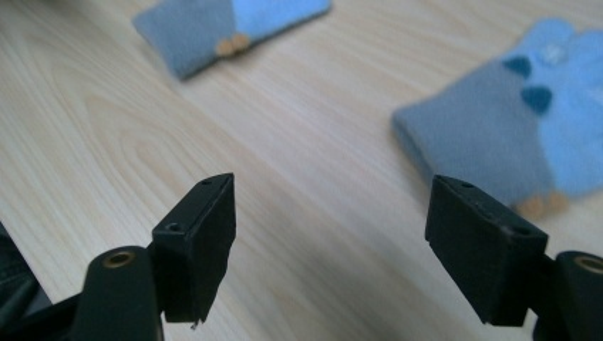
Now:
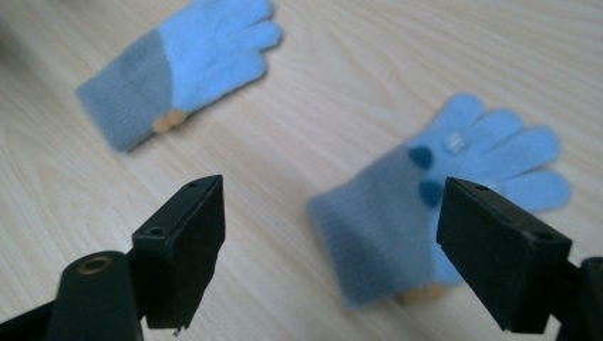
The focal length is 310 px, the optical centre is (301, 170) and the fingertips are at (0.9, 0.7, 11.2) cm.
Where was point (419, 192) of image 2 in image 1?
[522, 100]
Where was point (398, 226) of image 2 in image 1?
[501, 135]
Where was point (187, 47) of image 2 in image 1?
out of view
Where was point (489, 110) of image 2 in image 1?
[580, 29]
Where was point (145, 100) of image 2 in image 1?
[207, 27]
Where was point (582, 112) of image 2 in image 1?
out of view
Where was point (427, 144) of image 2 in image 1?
[524, 54]
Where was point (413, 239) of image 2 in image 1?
[520, 147]
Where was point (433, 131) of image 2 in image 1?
[523, 47]
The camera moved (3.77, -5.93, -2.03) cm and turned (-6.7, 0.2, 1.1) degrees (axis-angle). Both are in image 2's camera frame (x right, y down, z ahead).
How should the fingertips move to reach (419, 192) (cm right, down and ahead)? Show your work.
Same point in image 1: (522, 100)
Lens distortion: small
Corrected for the turn = (522, 100) rotated by (6.7, -0.2, -1.1) degrees = (526, 56)
Parallax in y = 56 − 192 = -136 px
Pixels from centre = 56 − 170 = -114 px
Depth = (focal length × move down − pixels from centre × move ahead) / parallax = (310 × (-5.93) − (-114) × (-2.03)) / (-136) = (-1838.3 − 231.42) / (-136) = -2069.72 / (-136) = 15.2 cm
Right of the camera = (x − centre x) × depth / focal length = (419 − 301) × 15.2 / 310 = 5.8 cm
Down from the camera = (y − centre y) × depth / focal length = (192 − 170) × 15.2 / 310 = 1.1 cm
From the fingertips = (right, down, depth) − fingertips = (5.8, 1.1, 15.2) − (0.9, 0.7, 11.2) = (4.9, 0.4, 4.0) cm
Would the fingertips close on that exact spot? no
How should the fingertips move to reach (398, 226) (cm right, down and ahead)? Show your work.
Same point in image 1: (501, 135)
Lens distortion: small
Corrected for the turn = (501, 135) rotated by (6.7, -0.2, -1.1) degrees = (503, 94)
Parallax in y = 94 − 226 = -132 px
Pixels from centre = 94 − 170 = -76 px
Depth = (focal length × move down − pixels from centre × move ahead) / parallax = (310 × (-5.93) − (-76) × (-2.03)) / (-132) = (-1838.3 − 154.28) / (-132) = -1992.58 / (-132) = 15.1 cm
Right of the camera = (x − centre x) × depth / focal length = (398 − 301) × 15.1 / 310 = 4.7 cm
Down from the camera = (y − centre y) × depth / focal length = (226 − 170) × 15.1 / 310 = 2.7 cm
From the fingertips = (right, down, depth) − fingertips = (4.7, 2.7, 15.1) − (0.9, 0.7, 11.2) = (3.8, 2.0, 3.9) cm
Would the fingertips close on that exact spot? no
